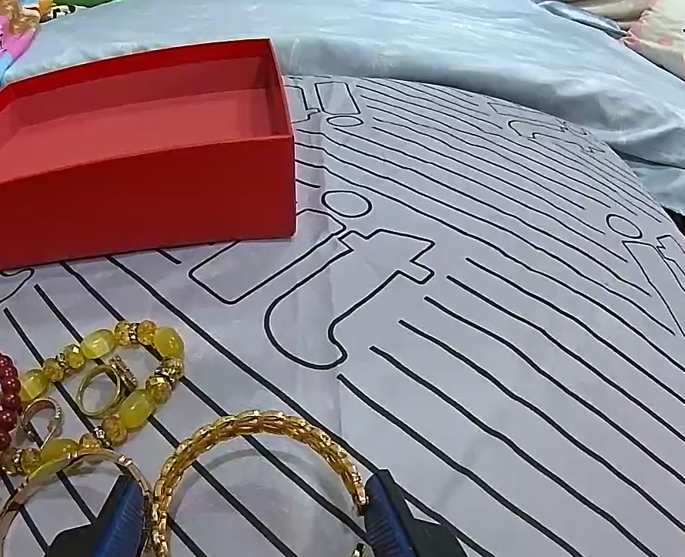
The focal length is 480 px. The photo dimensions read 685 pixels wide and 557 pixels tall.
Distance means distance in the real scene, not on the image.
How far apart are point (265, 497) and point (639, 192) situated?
345 mm

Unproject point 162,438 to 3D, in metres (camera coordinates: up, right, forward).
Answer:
(-0.051, -0.058, 0.139)

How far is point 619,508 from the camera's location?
12.8 centimetres

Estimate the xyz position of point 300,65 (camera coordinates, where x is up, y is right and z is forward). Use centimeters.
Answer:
(20.9, -3.2, 43.2)

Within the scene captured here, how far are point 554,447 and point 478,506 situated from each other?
0.038 m

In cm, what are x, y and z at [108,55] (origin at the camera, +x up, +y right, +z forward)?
(25.1, -23.2, 43.0)

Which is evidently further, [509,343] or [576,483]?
[509,343]

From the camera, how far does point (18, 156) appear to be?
305mm

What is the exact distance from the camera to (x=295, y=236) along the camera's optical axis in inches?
8.72

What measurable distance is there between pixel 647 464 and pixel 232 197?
0.196m

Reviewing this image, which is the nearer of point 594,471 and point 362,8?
point 594,471

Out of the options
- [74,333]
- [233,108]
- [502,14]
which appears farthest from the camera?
[502,14]

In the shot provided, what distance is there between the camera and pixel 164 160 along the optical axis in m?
0.180

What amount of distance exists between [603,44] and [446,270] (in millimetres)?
883

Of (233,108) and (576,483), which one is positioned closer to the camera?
(576,483)

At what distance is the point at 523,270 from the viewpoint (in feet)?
0.706

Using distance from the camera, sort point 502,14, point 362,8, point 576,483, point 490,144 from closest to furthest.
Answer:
1. point 576,483
2. point 490,144
3. point 362,8
4. point 502,14

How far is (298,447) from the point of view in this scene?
0.462 feet

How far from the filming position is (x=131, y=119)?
1.122 ft

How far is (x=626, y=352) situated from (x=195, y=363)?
178 mm

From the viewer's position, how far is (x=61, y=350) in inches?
6.43

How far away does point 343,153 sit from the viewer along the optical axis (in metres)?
0.292

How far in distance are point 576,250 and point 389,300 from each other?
0.379 feet
